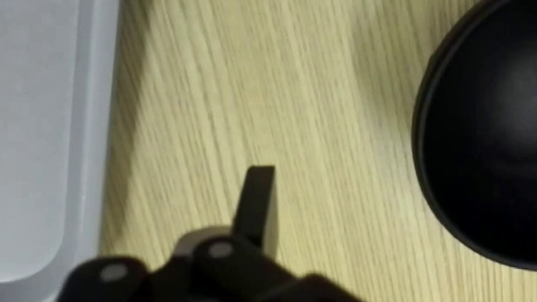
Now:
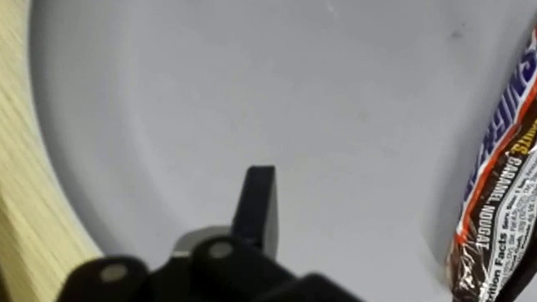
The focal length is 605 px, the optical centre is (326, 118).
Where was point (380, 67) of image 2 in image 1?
out of view
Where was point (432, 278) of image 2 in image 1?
out of view
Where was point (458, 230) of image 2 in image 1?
out of view
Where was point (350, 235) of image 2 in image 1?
out of view
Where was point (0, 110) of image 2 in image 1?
out of view
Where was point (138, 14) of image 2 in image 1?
out of view
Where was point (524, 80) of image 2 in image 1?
out of view
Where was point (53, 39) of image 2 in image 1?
out of view
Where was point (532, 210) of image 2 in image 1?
out of view
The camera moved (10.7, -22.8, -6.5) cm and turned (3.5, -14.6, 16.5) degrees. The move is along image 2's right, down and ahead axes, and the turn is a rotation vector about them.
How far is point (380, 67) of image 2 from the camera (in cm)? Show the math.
Same point in image 1: out of view, so can't triangulate
Estimated depth ≈ 23.9 cm
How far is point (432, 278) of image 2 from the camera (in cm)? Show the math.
Same point in image 1: out of view, so can't triangulate
Estimated depth ≈ 26.7 cm
